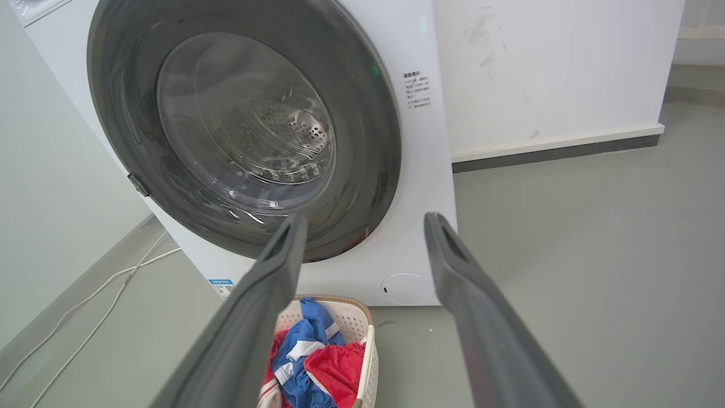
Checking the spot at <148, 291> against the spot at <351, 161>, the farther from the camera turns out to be the spot at <148, 291>.
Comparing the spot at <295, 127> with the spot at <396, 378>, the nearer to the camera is the spot at <295, 127>.
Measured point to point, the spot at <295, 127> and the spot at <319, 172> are 89 mm apart.
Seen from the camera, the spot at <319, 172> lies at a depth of 537 mm.
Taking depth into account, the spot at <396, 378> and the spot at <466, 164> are 750 mm apart.
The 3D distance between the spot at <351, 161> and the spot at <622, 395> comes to 569 mm.
